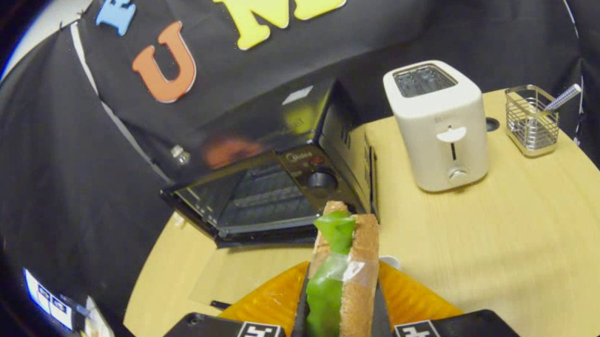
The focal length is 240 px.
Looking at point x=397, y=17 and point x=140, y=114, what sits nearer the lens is point x=397, y=17.
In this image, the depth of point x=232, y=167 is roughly 29.6 cm.
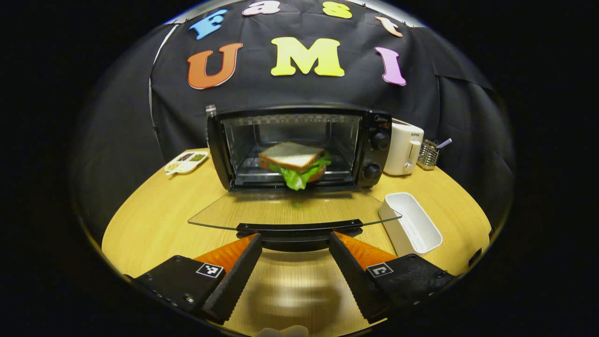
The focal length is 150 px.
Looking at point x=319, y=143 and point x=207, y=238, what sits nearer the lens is point x=207, y=238.
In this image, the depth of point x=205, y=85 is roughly 47.1 cm.
